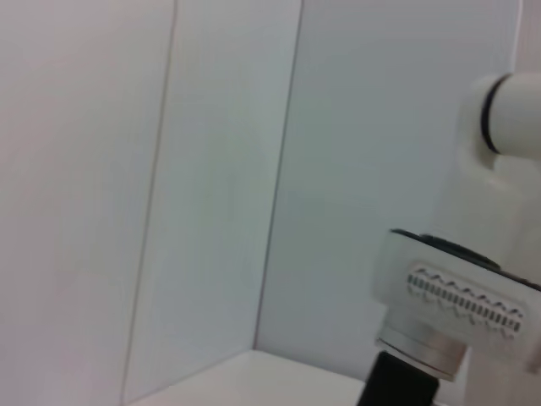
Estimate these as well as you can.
Euclidean distance the surface at (434, 173) to the surface at (189, 375) (inches)	21.4
distance from the surface at (337, 369) to the surface at (270, 244) (inches)	10.6
which farther the surface at (434, 173) or the surface at (149, 199)	surface at (434, 173)
measured depth of the surface at (337, 369) (inches)	38.2
the surface at (189, 375) depth (inches)	32.6
camera proximity the surface at (270, 244) vs the surface at (510, 66)	surface at (510, 66)
the surface at (363, 211) depth (inches)	38.1
